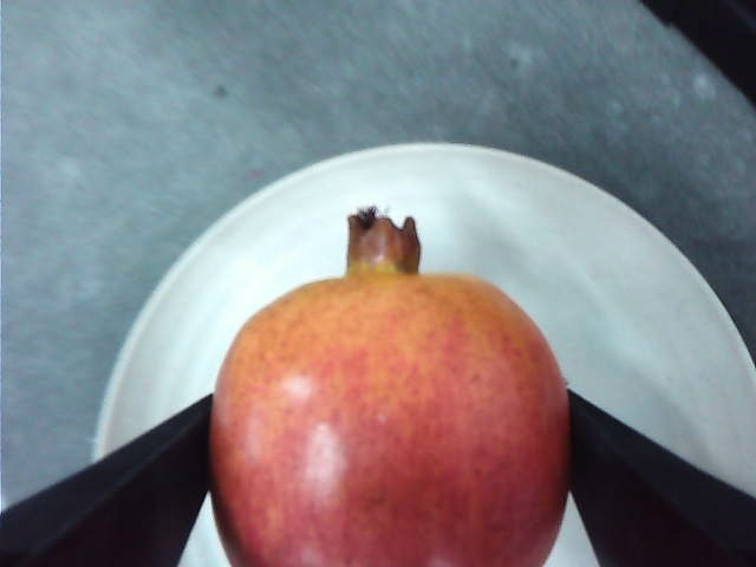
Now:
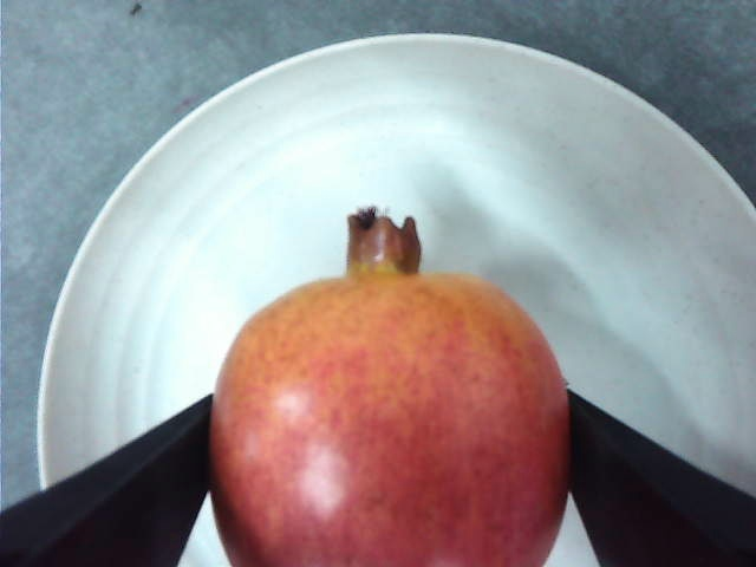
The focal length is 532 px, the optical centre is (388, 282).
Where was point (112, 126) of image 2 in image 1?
[188, 186]
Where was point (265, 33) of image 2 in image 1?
[329, 124]
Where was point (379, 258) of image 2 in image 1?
moved
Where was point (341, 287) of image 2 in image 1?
moved
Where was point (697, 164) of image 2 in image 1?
[683, 270]
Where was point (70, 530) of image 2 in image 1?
on the gripper
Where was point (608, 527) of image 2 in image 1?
on the gripper
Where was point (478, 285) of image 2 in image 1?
moved
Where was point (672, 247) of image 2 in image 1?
[660, 335]
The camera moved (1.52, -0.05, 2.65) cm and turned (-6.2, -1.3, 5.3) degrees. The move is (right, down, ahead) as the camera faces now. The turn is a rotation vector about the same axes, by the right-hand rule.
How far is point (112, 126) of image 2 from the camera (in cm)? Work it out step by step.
Same point in image 1: (188, 186)
Lens distortion: small
With the camera's turn undone = (188, 186) rotated by (6.2, 1.3, -5.3) degrees = (186, 145)
Shift in x = 186 - 112 = 74 px
Pixels from centre = 186 - 388 = -202 px
Depth = (focal length * move right - pixels from centre * move ahead) / shift = (532 * 1.52 - (-202) * 2.65) / 74 = (808.64 - (-535.3)) / 74 = 1343.94 / 74 = 18.2 cm
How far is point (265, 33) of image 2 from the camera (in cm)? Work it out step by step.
Same point in image 1: (329, 124)
Lens distortion: small
With the camera's turn undone = (329, 124) rotated by (6.2, 1.3, -5.3) degrees = (322, 66)
Shift in x = 322 - 265 = 57 px
Pixels from centre = 322 - 388 = -66 px
Depth = (focal length * move right - pixels from centre * move ahead) / shift = (532 * 1.52 - (-66) * 2.65) / 57 = (808.64 - (-174.9)) / 57 = 983.54 / 57 = 17.3 cm
